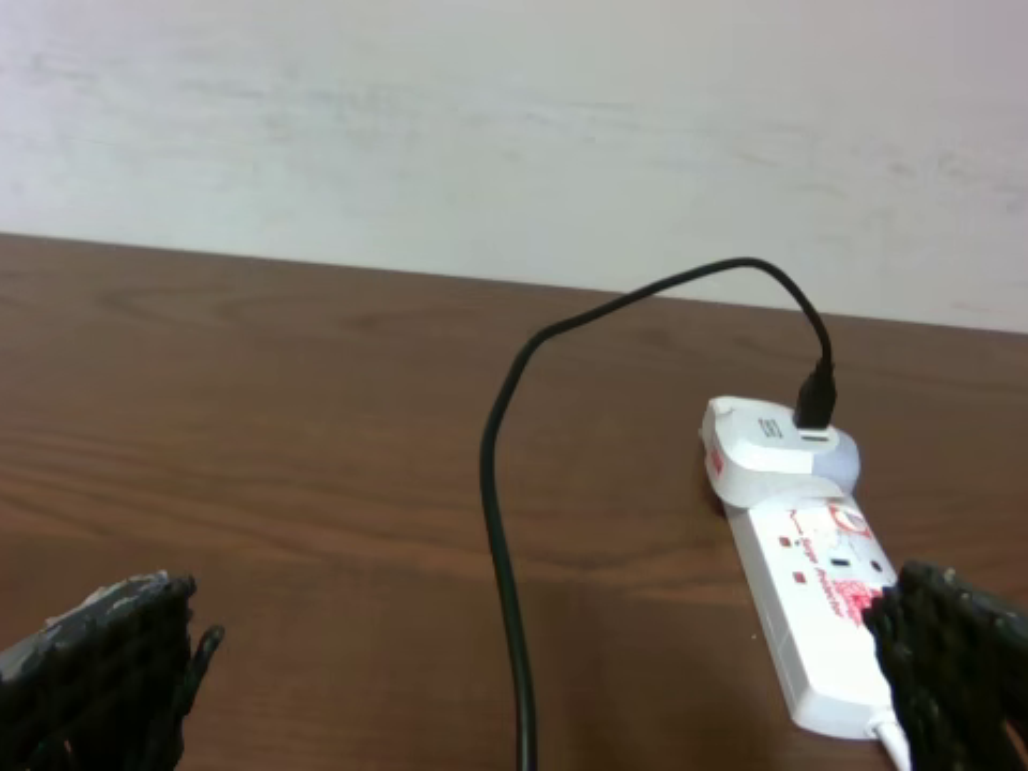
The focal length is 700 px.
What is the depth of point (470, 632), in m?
0.30
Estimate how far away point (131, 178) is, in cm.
59.0
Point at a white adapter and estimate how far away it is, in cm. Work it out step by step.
Pixel: (780, 470)
Edge pixels: (754, 600), (887, 560)
Apparent span = √((887 − 754)² + (600 − 560)²) = 139 px
Actual span ≈ 6.7 cm
Distance = focal length × actual span ÷ apparent span = 700 × 6.7 ÷ 139 = 33.7 cm
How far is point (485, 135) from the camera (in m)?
0.57
